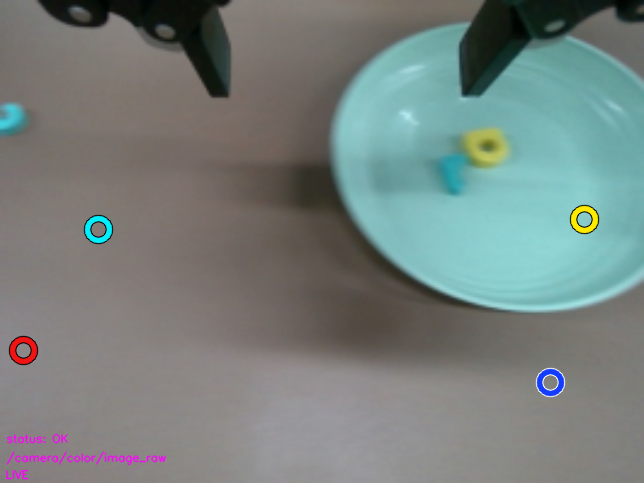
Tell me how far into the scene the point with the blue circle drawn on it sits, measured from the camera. Roughly 20.2 cm from the viewpoint.
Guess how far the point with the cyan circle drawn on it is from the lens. 25.6 cm, roughly.
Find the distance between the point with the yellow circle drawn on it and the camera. Maybe 22.8 cm.
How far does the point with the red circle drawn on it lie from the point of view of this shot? 22.9 cm or so.
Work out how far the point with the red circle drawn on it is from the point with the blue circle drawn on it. 29.7 cm
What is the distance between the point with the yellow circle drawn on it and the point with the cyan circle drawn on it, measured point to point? Straight line: 30.4 cm.
